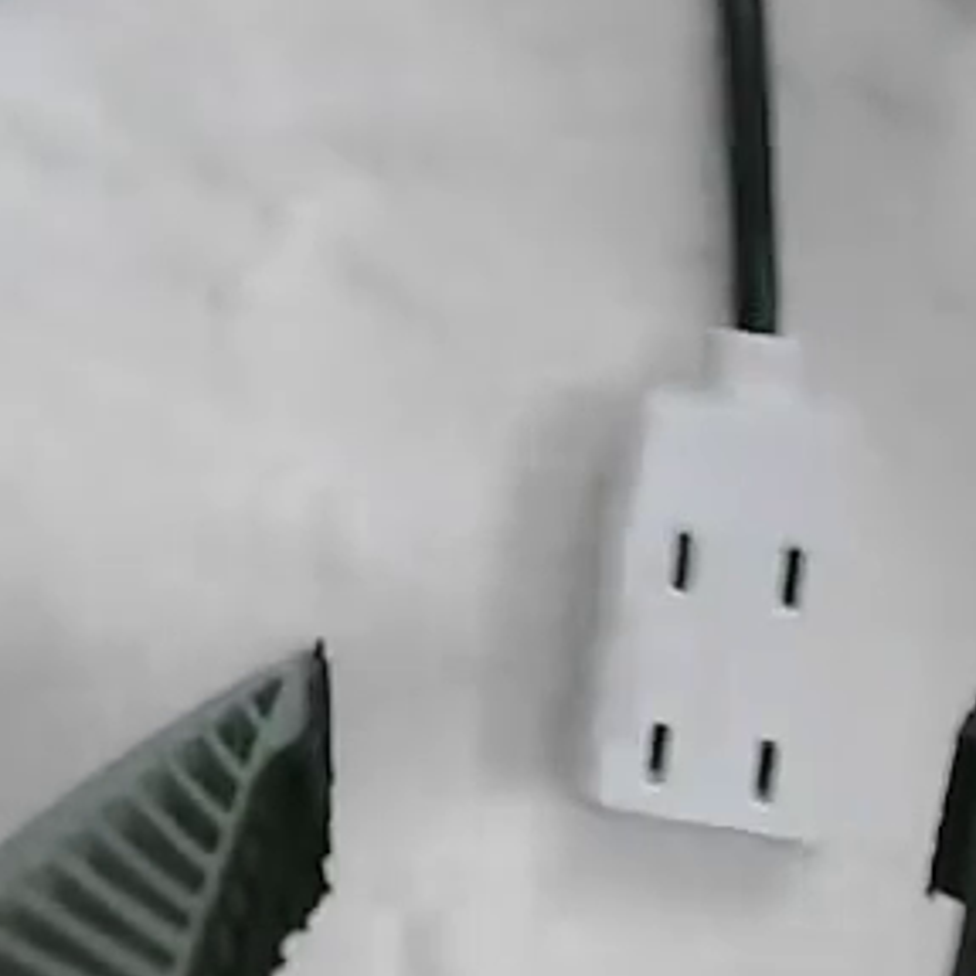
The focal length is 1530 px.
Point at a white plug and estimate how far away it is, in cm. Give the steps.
Position in the image: (705, 715)
Opposite edges: (705, 824), (749, 336)
Size in pixels = √((749 − 705)² + (824 − 336)²) = 490 px
Physical size ≈ 5.9 cm
Depth = focal length × physical size ÷ size in pixels = 1530 × 5.9 ÷ 490 = 18.4 cm
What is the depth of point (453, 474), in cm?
19.1
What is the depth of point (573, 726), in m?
0.191
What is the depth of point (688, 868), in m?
0.190
